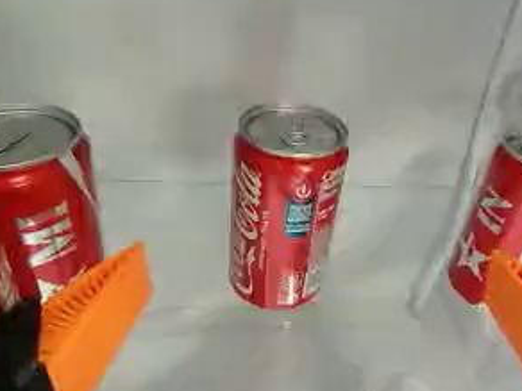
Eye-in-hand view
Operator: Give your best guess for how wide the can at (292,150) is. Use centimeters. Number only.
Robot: 5.1
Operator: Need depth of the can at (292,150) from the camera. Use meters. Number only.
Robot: 0.191
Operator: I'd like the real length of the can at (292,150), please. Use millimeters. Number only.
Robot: 109
